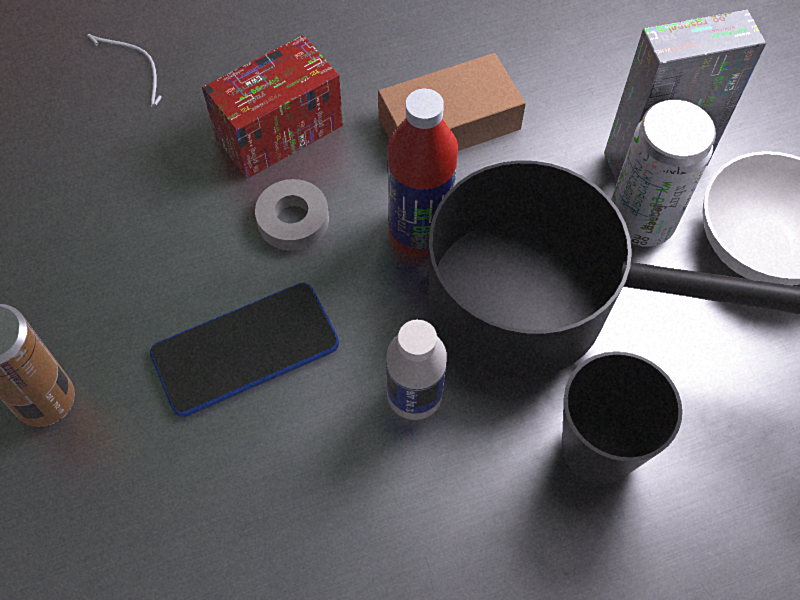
Prompt: From the camera's point of view, is the phone at (243, 349) more than 100 centimetres away? (Y/N)
Response: N

Prompt: How far is the bottle at (419, 171) from where the picture was taken? (Unit: cm) Reply in plain English.
Response: It's roughly 80 centimetres from the lens.

Prompt: What depth would a depth sensor at the camera report for the box at (687, 73)? (Unit: cm) Reply in plain English.
Response: That's 83 centimetres.

Prompt: Would you say the pot at (547, 269) sits under 230 centimetres away from the camera? (Y/N)
Response: Y

